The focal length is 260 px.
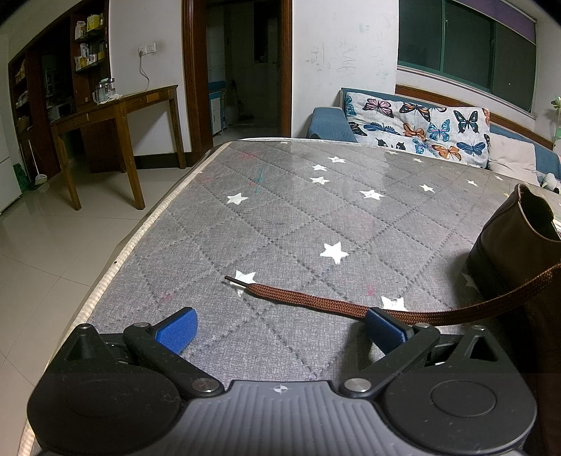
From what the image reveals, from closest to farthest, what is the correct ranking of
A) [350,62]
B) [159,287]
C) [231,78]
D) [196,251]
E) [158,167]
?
[159,287] < [196,251] < [350,62] < [158,167] < [231,78]

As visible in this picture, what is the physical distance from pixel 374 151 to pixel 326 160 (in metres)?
0.12

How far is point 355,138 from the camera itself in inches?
44.89

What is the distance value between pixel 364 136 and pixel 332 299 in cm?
154.4

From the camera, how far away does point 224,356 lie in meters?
0.14

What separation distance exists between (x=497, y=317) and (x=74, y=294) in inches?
62.05

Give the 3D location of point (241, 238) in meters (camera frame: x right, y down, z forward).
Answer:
(-0.035, -0.007, 0.222)

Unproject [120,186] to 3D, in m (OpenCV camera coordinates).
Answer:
(-1.479, -0.560, 2.015)

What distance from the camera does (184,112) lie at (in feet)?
6.14

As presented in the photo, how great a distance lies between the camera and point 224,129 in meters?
3.25

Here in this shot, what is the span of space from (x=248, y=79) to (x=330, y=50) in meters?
2.45

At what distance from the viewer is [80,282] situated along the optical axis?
1116 millimetres

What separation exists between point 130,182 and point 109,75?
4.388ft

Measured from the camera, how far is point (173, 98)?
1.75 meters

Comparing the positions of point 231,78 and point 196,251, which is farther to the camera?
point 231,78

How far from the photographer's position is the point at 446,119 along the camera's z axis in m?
1.40

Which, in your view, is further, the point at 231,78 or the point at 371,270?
the point at 231,78

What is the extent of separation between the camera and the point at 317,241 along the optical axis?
220 millimetres

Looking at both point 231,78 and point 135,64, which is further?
point 231,78

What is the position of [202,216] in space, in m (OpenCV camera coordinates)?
(-0.080, -0.030, 0.250)

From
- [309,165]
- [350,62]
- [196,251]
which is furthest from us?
[350,62]

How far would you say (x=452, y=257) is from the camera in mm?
202

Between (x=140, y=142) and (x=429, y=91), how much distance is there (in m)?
2.83
